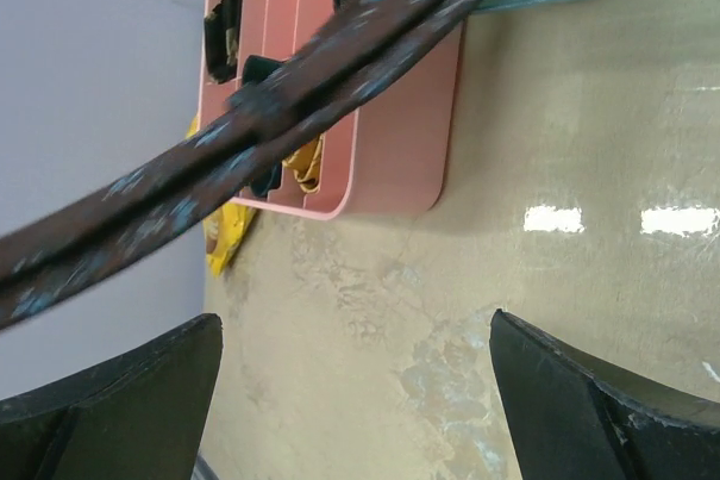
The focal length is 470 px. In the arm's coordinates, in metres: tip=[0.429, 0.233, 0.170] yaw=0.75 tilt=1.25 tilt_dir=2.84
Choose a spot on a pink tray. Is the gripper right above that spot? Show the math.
Pink tray: pixel (384, 154)
Spot straight below the gripper: (602, 318)
Error right in the image ≈ -0.090 m
Error up in the image ≈ 0.096 m
Image right, in the arm's axes = (cos(yaw), sin(yaw)) = (cos(0.75), sin(0.75)) = (0.732, 0.682)
Image up, in the arm's axes = (-sin(yaw), cos(yaw)) = (-0.682, 0.732)
Move = error right · image right + error up · image up = -0.090 · (0.732, 0.682) + 0.096 · (-0.682, 0.732) = (-0.131, 0.009) m
Target = tip + move = (0.429, 0.233) + (-0.131, 0.009) = (0.298, 0.242) m
Distance to move = √((-0.131)² + 0.009²) = 0.131 m
Lined up (within 0.02 m)? 0.131 ≥ 0.02, so no
